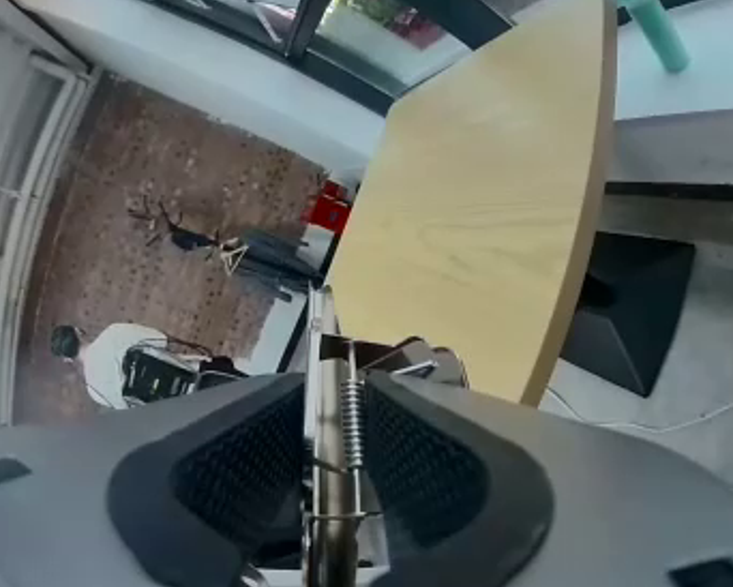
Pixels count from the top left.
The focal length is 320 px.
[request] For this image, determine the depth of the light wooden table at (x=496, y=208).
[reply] Maybe 369 millimeters.
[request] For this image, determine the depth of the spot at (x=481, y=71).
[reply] Maybe 446 millimeters.
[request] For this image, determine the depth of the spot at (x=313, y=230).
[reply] Maybe 2696 millimeters.
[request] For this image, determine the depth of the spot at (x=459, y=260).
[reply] Maybe 410 millimeters.
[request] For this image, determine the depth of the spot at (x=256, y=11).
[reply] Maybe 1213 millimeters.
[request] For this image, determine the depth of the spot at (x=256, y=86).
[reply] Maybe 1409 millimeters.
